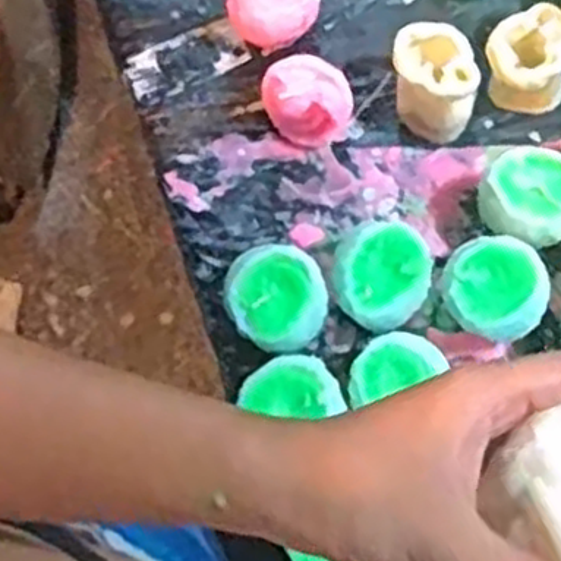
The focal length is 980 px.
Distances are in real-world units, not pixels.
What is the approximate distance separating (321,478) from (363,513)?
2.0 cm

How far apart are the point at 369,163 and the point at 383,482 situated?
451 mm

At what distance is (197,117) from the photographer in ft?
2.639

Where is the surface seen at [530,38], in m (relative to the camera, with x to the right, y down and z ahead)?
(0.196, -0.189, 0.736)

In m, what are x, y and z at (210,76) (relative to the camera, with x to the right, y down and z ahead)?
(-0.058, -0.170, 0.815)

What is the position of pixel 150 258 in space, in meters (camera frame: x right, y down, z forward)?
(-0.189, -0.036, 1.492)

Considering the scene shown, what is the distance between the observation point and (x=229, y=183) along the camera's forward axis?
2.605ft

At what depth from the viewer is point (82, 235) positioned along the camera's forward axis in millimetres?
1510

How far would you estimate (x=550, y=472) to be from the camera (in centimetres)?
38.8

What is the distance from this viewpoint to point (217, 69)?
32.14 inches

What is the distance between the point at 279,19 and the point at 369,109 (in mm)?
104

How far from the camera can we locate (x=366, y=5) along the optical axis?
2.705 ft

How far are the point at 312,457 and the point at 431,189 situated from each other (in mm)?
439

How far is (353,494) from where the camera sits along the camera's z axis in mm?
367

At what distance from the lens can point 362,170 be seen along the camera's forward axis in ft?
2.566

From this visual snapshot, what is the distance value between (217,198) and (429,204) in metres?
0.169

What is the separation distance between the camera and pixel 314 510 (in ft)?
1.217

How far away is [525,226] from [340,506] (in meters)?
0.385
